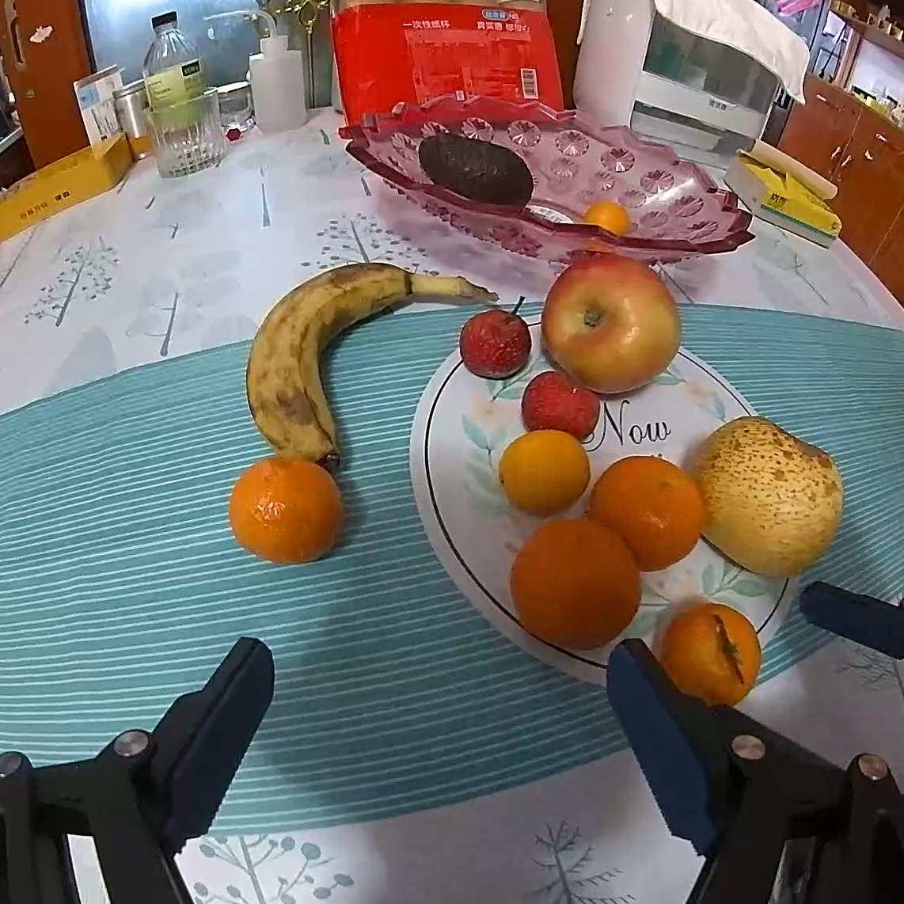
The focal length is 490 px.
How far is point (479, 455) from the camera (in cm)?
20.6
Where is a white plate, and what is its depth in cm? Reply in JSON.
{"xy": [465, 423], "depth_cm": 21.3}
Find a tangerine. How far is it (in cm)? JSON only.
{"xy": [285, 503], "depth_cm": 15.0}
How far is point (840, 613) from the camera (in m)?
0.135
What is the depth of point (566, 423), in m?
0.188
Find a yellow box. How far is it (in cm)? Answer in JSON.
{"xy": [91, 170], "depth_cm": 32.8}
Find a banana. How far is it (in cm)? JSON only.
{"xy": [289, 406], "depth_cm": 18.1}
